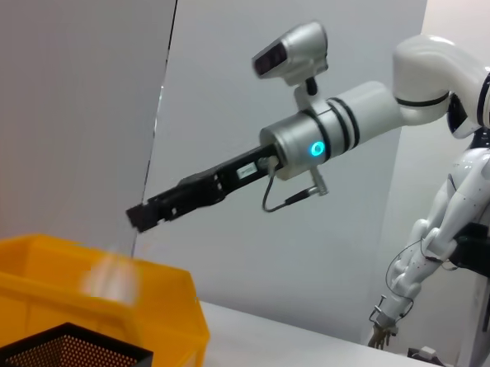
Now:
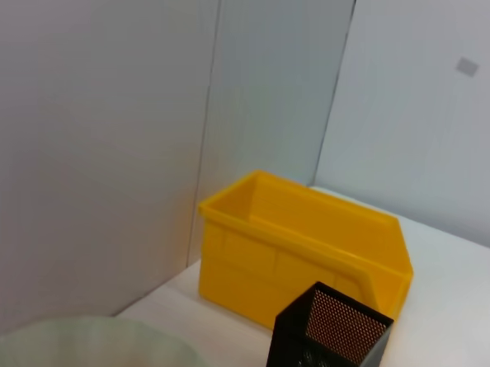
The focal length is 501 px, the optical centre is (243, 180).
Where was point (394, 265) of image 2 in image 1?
[188, 328]
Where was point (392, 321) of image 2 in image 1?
[150, 354]
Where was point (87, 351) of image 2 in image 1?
out of view
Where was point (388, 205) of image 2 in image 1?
[206, 296]
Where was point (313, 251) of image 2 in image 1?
[70, 293]
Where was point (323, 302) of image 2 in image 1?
[74, 349]
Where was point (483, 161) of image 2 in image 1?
[290, 239]
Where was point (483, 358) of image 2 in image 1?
out of view
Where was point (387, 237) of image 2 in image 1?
[178, 294]
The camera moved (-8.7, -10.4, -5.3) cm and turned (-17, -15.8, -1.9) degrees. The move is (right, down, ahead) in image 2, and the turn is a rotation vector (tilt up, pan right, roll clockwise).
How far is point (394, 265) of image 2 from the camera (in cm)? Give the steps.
Same point in image 1: (188, 328)
Lens distortion: small
With the camera's turn undone = (188, 328) rotated by (17, 15.8, 1.9) degrees = (325, 175)
Parallax in y = 175 - 265 = -90 px
Pixels from centre = 175 - 180 = -5 px
Depth = (focal length · move down - pixels from centre · move ahead) / parallax = (501 · (-10.4) - (-5) · (-5.3)) / (-90) = (-5210.4 - 26.5) / (-90) = -5236.9 / (-90) = 58.2 cm
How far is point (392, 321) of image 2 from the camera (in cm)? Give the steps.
Same point in image 1: (150, 354)
Lens distortion: small
With the camera's turn undone = (150, 354) rotated by (17, 15.8, 1.9) degrees = (289, 196)
Parallax in y = 196 - 321 = -125 px
Pixels from centre = 196 - 180 = 16 px
Depth = (focal length · move down - pixels from centre · move ahead) / parallax = (501 · (-10.4) - 16 · (-5.3)) / (-125) = (-5210.4 - (-84.8)) / (-125) = -5125.6 / (-125) = 41.0 cm
